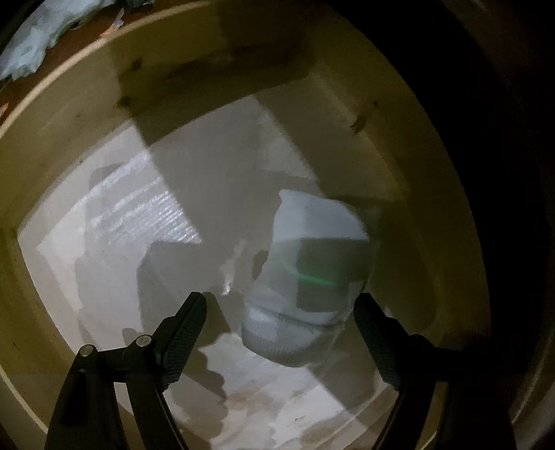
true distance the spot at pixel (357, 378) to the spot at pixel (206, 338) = 0.13 meters
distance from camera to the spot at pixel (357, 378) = 0.14 meters
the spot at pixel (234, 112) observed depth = 0.13 meters
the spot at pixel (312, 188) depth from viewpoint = 0.14 meters
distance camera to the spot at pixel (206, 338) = 0.11 meters
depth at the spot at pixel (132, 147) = 0.11 meters
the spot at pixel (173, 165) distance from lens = 0.12 meters
